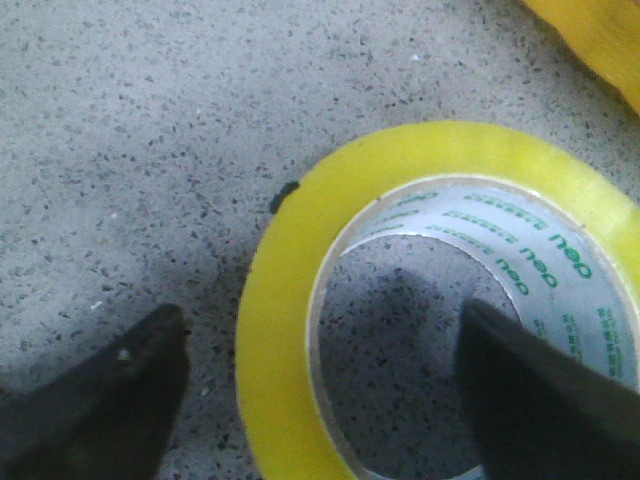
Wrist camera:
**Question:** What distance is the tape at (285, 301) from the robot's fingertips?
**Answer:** 20 millimeters

